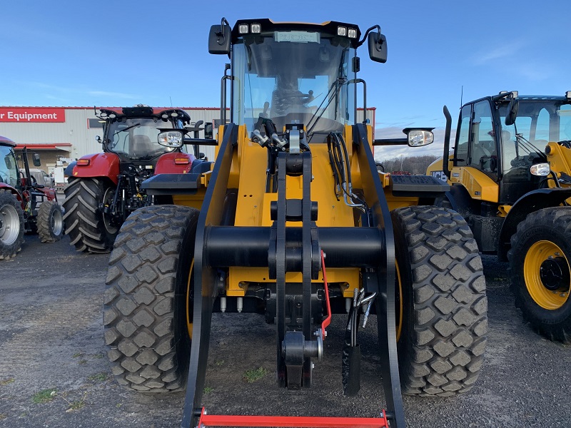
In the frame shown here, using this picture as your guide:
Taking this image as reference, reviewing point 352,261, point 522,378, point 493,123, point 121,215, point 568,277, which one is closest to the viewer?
point 352,261

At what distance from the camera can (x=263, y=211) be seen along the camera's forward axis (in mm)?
3010

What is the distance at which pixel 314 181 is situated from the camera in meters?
3.24

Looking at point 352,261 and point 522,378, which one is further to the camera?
point 522,378

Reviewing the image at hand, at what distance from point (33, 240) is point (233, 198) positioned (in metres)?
8.48

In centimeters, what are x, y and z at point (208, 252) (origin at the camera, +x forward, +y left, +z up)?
(253, 44, -22)

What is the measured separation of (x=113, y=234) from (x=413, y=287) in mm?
7017

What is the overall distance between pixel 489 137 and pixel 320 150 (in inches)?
154

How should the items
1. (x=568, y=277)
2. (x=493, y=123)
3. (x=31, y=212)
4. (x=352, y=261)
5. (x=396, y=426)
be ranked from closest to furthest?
(x=396, y=426) → (x=352, y=261) → (x=568, y=277) → (x=493, y=123) → (x=31, y=212)

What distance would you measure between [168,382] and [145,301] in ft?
1.76

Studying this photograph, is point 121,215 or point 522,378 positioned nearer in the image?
point 522,378

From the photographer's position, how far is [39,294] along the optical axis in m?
5.58

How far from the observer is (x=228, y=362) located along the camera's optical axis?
346 cm

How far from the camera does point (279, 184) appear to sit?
8.46 ft

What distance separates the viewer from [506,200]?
19.9ft

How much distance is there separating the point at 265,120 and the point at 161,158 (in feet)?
16.9

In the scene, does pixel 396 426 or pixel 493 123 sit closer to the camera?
pixel 396 426

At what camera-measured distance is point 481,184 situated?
20.2 feet

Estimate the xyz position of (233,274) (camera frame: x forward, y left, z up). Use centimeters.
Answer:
(293, 35, -40)

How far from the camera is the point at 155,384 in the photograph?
2676mm

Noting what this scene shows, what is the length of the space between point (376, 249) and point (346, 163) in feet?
2.78

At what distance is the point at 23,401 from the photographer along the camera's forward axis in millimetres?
2934

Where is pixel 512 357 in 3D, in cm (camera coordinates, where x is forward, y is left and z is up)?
(365, -188, -118)
